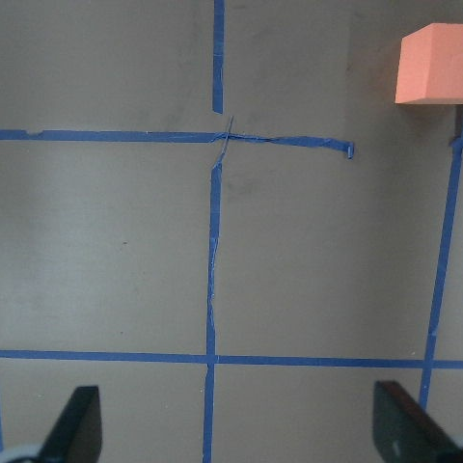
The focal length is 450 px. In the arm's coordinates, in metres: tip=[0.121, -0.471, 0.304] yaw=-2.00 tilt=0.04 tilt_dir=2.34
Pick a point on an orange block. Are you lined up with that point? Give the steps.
Orange block: at (450, 62)
Spot straight below the gripper: (219, 246)
Error right in the image ≈ 0.192 m
Error up in the image ≈ 0.162 m
Image right, in the arm's axes = (cos(yaw), sin(yaw)) = (cos(-2.00), sin(-2.00)) = (-0.416, -0.909)
Image up, in the arm's axes = (-sin(yaw), cos(yaw)) = (0.909, -0.416)
Move = error right × image right + error up × image up = 0.192 × (-0.416, -0.909) + 0.162 × (0.909, -0.416) = (0.067, -0.242) m
Goal = tip + move = (0.121, -0.471) + (0.067, -0.242) = (0.188, -0.713) m
Length of the move = √(0.067² + (-0.242)²) = 0.251 m
Lined up (within 0.02 m)? 0.251 ≥ 0.02, so no
